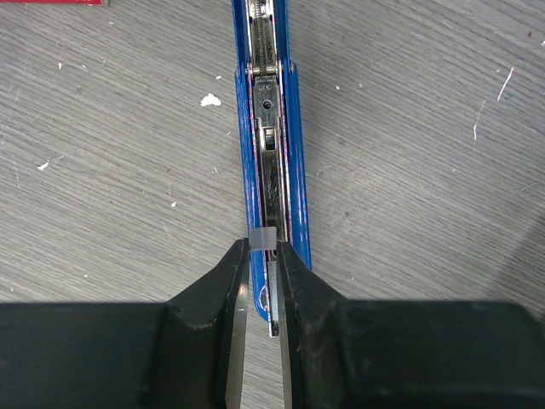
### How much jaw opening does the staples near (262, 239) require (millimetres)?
12 mm

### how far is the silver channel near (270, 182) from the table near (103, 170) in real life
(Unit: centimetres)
10.3 cm

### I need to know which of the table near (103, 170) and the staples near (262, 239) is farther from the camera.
the table

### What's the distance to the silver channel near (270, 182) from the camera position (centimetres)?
15.9 cm

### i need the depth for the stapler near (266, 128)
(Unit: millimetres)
153 mm

